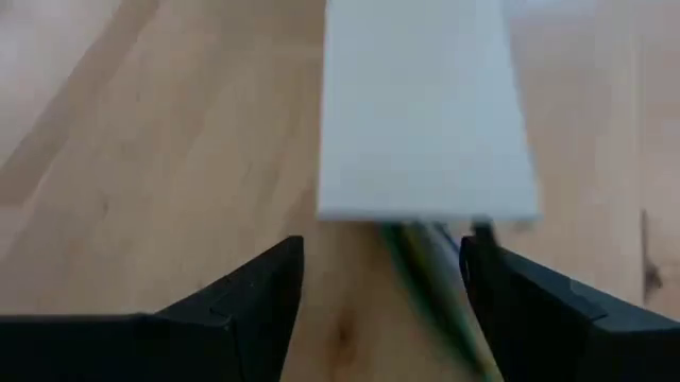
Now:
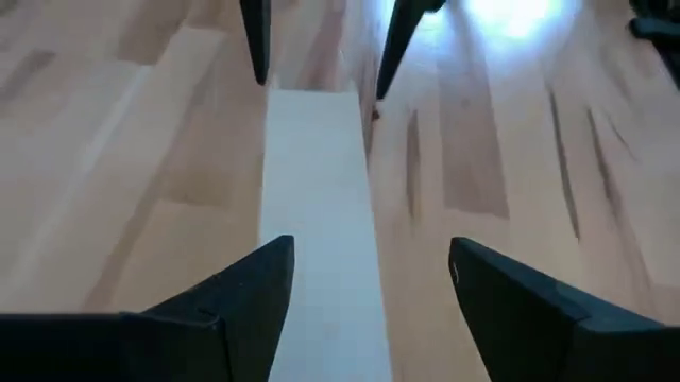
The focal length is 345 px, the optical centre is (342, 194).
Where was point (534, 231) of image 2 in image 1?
out of view
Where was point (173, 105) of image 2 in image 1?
out of view
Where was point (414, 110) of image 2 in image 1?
out of view
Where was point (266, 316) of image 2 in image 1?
on the gripper
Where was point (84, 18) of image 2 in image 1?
out of view
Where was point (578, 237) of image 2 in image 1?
out of view
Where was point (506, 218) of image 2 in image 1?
out of view
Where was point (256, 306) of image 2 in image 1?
on the gripper
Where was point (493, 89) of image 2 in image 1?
out of view
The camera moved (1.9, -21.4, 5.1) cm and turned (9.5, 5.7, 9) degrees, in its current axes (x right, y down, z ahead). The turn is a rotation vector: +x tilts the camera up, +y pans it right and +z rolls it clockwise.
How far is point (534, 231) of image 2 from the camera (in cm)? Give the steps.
Same point in image 1: out of view, so can't triangulate
Depth: about 21.9 cm
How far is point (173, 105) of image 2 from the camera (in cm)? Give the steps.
Same point in image 1: out of view, so can't triangulate
Depth: about 24.2 cm
